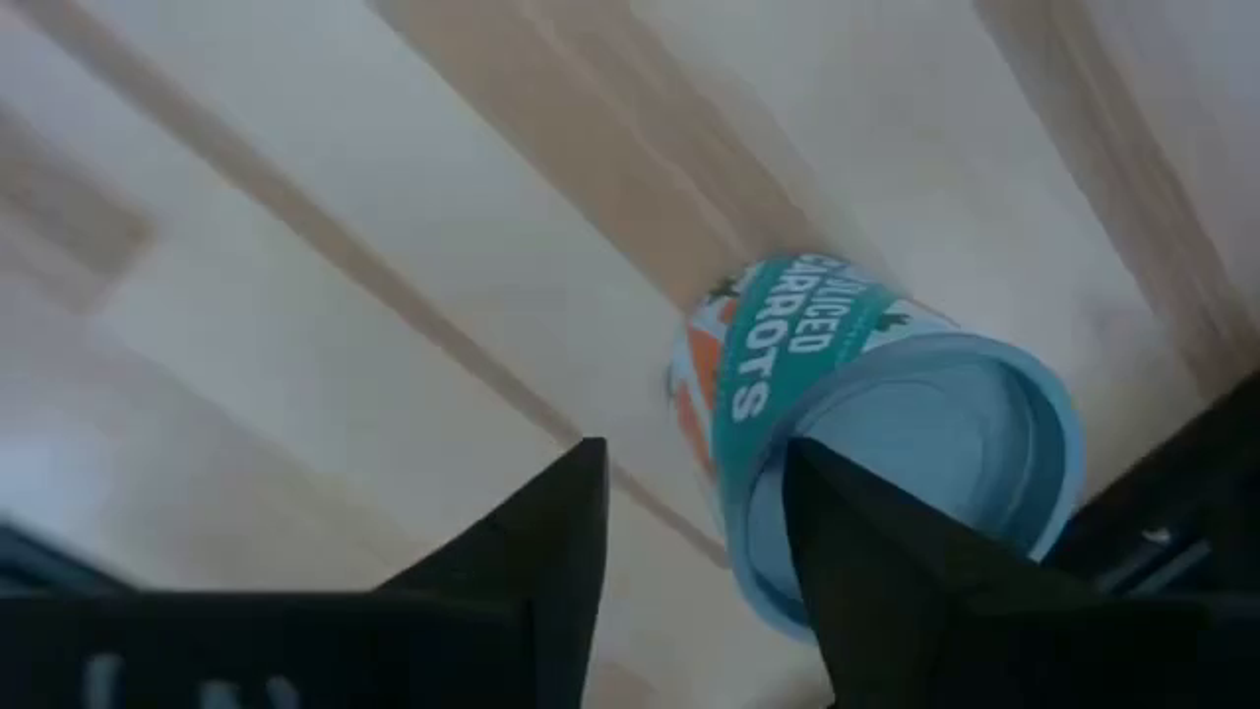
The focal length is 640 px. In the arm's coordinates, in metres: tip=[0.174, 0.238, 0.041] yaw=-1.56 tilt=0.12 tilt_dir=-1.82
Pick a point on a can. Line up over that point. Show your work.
Can: at (816, 357)
Spot straight below the gripper: (696, 471)
Gap right in the image ≈ 0.018 m
Gap up in the image ≈ 0.021 m
Image right, in the arm's axes = (cos(yaw), sin(yaw)) = (cos(-1.56), sin(-1.56)) = (0.011, -1.000)
Image up, in the arm's axes = (-sin(yaw), cos(yaw)) = (1.000, 0.011)
Move = gap right × image right + gap up × image up = 0.018 × (0.011, -1.000) + 0.021 × (1.000, 0.011) = (0.021, -0.018) m
New position = tip + move = (0.174, 0.238) + (0.021, -0.018) = (0.195, 0.220) m
Distance to move = √(0.021² + (-0.018)²) = 0.028 m
Already lined up (within 0.02 m)? 0.028 ≥ 0.02, so no
